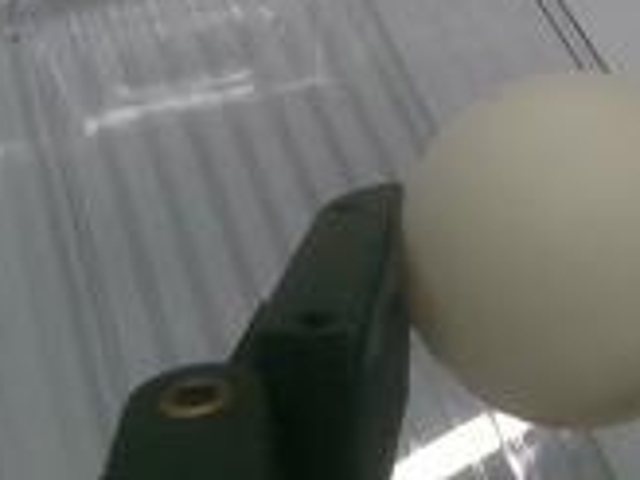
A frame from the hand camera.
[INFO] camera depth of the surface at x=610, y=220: 6.5 cm
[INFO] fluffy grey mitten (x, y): no fluffy grey mitten in this image
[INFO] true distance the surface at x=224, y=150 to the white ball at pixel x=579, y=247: 16.0 cm
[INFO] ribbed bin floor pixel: x=146, y=158
